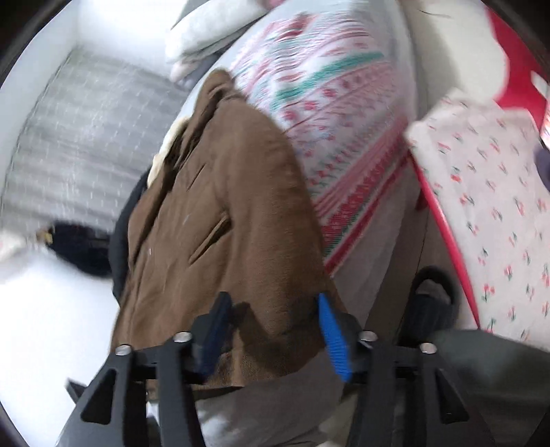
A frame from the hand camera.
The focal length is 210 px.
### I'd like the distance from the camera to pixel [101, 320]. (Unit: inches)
51.5 inches.

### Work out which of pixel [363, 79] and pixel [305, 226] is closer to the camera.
Pixel [305, 226].

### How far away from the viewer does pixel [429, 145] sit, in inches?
7.1 inches.

